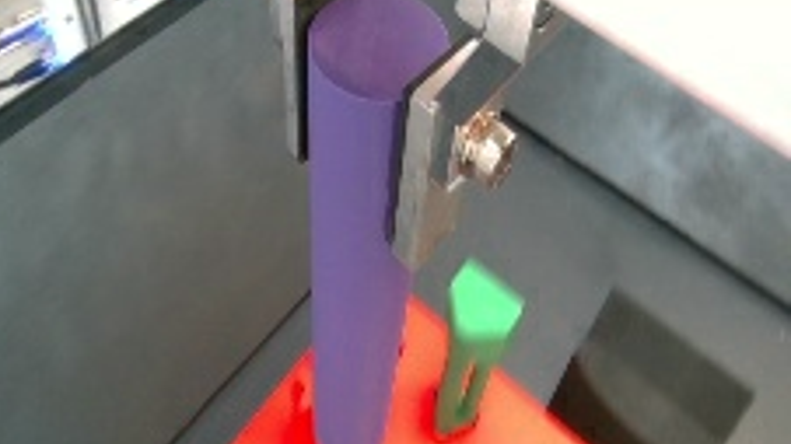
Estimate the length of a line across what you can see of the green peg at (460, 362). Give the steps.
True span ≈ 10.1 cm
Edges: (434, 428), (494, 278)
Span in the image = √((494 − 434)² + (428 − 278)²) = 162 px
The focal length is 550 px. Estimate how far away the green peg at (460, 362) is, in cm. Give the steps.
Depth = focal length × true span ÷ span in the image = 550 × 10.1 ÷ 162 = 34.3 cm
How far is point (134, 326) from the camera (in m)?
0.42
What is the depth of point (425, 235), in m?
0.14
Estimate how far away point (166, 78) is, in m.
0.43
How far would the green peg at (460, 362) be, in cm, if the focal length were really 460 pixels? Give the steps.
Depth = focal length × true span ÷ span in the image = 460 × 10.1 ÷ 162 = 28.7 cm
